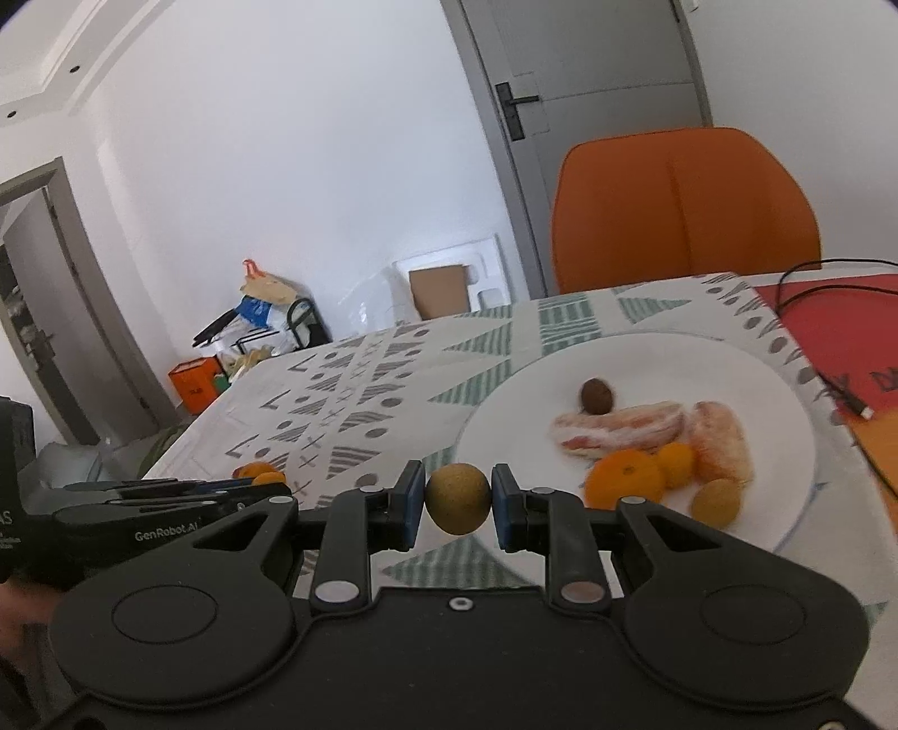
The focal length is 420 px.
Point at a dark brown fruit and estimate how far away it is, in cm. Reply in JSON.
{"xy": [597, 396], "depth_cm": 26.9}
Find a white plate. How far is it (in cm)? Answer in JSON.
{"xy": [746, 364], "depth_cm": 22.3}
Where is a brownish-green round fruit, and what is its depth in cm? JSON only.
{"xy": [457, 498], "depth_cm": 11.7}
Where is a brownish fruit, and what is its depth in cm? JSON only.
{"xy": [716, 501], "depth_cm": 16.7}
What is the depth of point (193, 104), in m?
1.447
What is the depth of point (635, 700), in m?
0.034
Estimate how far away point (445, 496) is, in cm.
11.8
